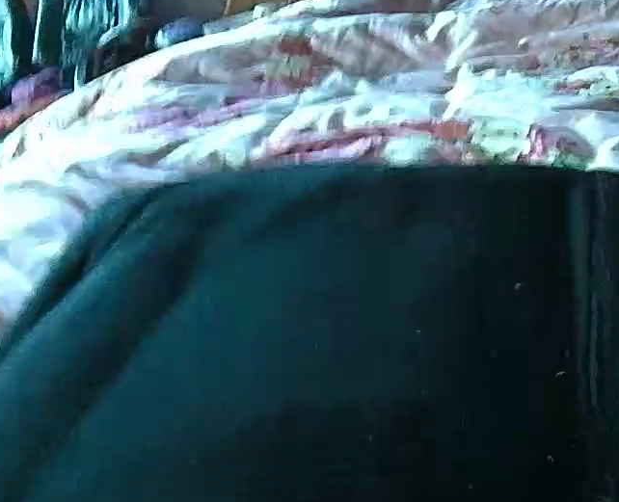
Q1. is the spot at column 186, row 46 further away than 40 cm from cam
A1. yes

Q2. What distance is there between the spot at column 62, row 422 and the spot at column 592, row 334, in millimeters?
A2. They're about 168 mm apart.

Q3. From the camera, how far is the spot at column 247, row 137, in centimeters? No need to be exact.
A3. Depth: 54 cm.

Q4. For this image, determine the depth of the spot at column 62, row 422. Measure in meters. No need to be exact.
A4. It's roughly 0.18 m from the lens.

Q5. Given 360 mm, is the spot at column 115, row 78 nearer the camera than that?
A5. no

